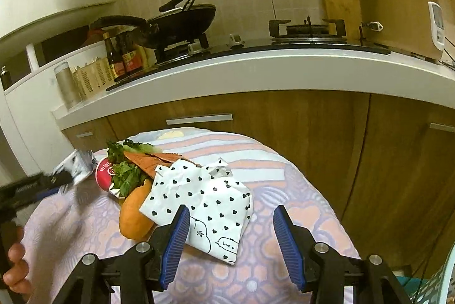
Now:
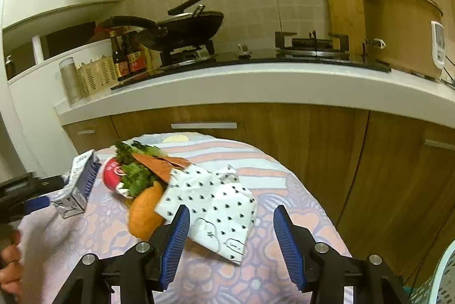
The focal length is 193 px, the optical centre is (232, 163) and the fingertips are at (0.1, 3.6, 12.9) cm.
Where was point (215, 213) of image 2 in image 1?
[205, 210]
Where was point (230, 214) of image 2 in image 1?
[222, 210]
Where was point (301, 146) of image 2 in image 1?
[300, 134]
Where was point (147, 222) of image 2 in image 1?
[137, 222]
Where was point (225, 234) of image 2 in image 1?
[217, 232]
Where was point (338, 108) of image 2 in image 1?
[337, 92]
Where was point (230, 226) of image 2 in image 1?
[223, 224]
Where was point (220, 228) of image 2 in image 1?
[211, 226]
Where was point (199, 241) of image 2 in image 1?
[188, 241]
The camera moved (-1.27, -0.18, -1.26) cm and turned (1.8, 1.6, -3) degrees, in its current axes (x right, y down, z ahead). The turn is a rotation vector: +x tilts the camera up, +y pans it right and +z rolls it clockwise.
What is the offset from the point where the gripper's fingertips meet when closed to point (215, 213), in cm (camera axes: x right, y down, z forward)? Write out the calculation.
In image 1: (205, 210)
Lens distortion: small
With the camera's turn undone = (205, 210) rotated by (-1.8, -1.6, 3) degrees = (197, 215)
Parallax in x = 197 - 215 = -18 px
Pixels from centre = 197 - 232 = -35 px
Depth = (focal length * move right - pixels from centre * move ahead) / parallax = (193 * (-1.27) - (-35) * (-1.26)) / (-18) = (-245.11 - 44.1) / (-18) = -289.21 / (-18) = 16.1 cm
Right of the camera = (x - centre x) * depth / focal length = (215 - 232) * 16.1 / 193 = -1.4 cm
Down from the camera = (y - centre y) * depth / focal length = (213 - 163) * 16.1 / 193 = 4.2 cm
From the fingertips = (right, down, depth) - fingertips = (-1.4, 4.2, 16.1) - (0.1, 3.6, 12.9) = (-1.5, 0.6, 3.2) cm
Is that point where the fingertips would close? no
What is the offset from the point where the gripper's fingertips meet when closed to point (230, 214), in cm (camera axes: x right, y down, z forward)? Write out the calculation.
In image 1: (222, 210)
Lens distortion: small
With the camera's turn undone = (222, 210) rotated by (-1.8, -1.6, 3) degrees = (214, 216)
Parallax in x = 214 - 230 = -16 px
Pixels from centre = 214 - 232 = -18 px
Depth = (focal length * move right - pixels from centre * move ahead) / parallax = (193 * (-1.27) - (-18) * (-1.26)) / (-16) = (-245.11 - 22.68) / (-16) = -267.79 / (-16) = 16.7 cm
Right of the camera = (x - centre x) * depth / focal length = (230 - 232) * 16.7 / 193 = -0.2 cm
Down from the camera = (y - centre y) * depth / focal length = (214 - 163) * 16.7 / 193 = 4.4 cm
From the fingertips = (right, down, depth) - fingertips = (-0.2, 4.4, 16.7) - (0.1, 3.6, 12.9) = (-0.3, 0.8, 3.8) cm
Is that point where the fingertips would close? no
